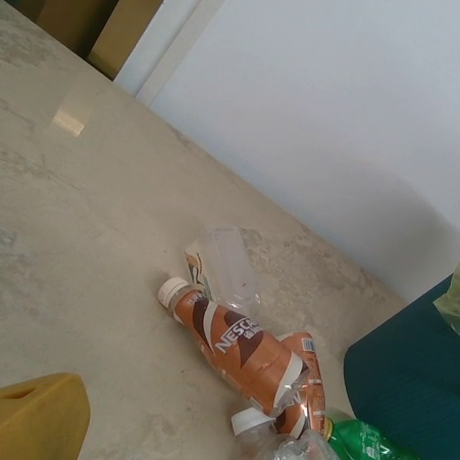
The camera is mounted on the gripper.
Should the TCP slide left or right to align with the bin near (425,388)? Answer in JSON.
Answer:
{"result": "right"}
Ignoring left-right and up-down, how far ahead of the fingers along the tool axis is the brown bottle near (237,348)? Give it in cm. Roughly is fine. Answer in JSON.
Answer:
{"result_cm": 20}
From the wrist camera view, is the brown bottle near (237,348) on the gripper's left side? Answer in JSON.
Answer:
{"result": true}
How far forward is the bin near (425,388), measured from the fingertips along where the gripper points? Give it in cm. Roughly is fine. Answer in JSON.
Answer:
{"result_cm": 27}
vertical distance from gripper axis to the bin near (425,388) (gripper frame)? Give it in cm. Roughly is fine. Answer in JSON. Positive means up.
Answer:
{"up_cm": -28}
